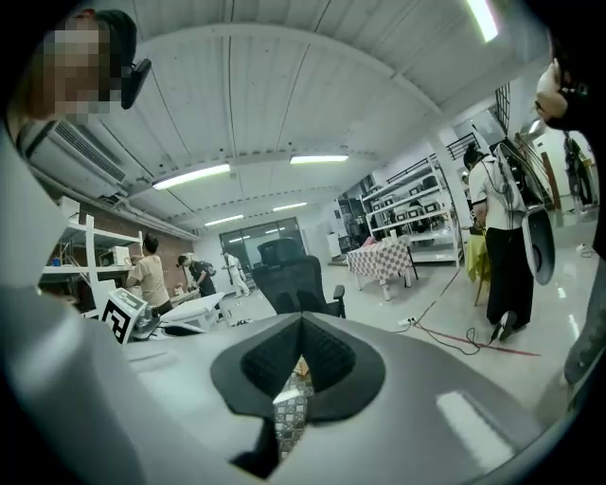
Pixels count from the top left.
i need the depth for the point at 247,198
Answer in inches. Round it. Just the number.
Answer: 153
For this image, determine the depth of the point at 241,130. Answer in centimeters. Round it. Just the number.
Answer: 162
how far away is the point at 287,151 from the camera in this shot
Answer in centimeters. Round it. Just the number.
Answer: 242
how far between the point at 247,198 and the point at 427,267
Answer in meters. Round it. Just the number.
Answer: 4.75
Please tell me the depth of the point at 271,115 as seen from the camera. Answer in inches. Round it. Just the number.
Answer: 60
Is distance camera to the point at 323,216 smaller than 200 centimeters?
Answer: No
